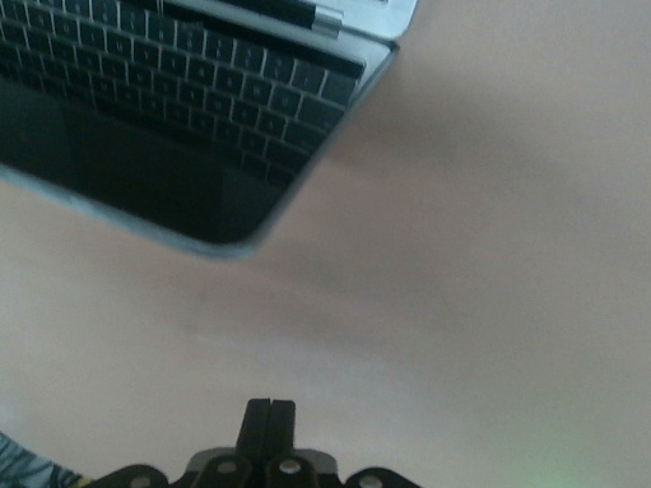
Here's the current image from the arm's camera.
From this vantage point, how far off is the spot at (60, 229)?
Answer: 38.6 centimeters
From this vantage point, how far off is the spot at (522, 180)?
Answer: 27.8 centimeters
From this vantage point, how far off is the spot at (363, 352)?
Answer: 36.8 centimeters
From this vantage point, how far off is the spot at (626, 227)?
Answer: 27.7 centimeters
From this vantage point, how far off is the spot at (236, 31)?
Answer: 27.4 centimeters
